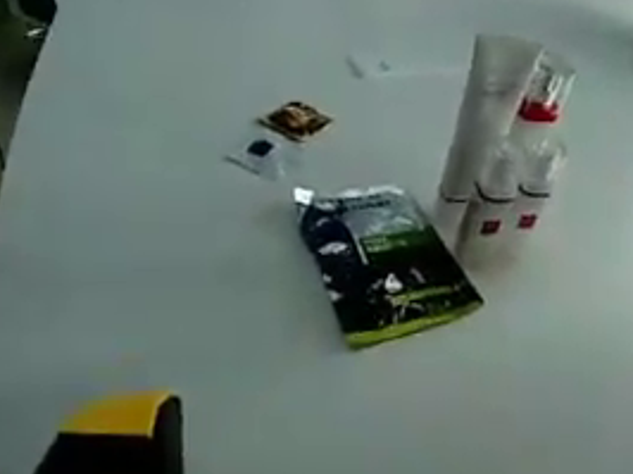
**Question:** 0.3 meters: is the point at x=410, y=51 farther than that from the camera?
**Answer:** yes

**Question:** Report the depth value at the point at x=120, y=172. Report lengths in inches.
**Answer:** 18.6

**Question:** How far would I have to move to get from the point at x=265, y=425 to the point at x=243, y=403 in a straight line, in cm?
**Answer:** 2.1

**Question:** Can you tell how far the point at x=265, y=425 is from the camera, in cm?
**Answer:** 31.5

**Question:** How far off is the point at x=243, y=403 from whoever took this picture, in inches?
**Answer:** 12.8

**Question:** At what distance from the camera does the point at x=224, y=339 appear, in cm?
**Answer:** 35.9

